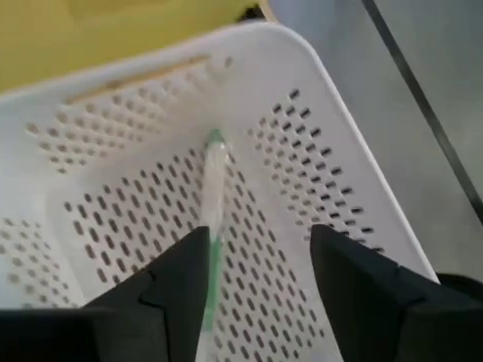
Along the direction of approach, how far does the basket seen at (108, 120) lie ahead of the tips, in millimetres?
46
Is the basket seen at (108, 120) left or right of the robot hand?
left
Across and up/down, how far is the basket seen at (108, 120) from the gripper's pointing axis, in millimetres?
left: 66; up: 31
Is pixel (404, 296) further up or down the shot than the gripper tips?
down
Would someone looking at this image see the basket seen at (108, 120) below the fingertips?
no
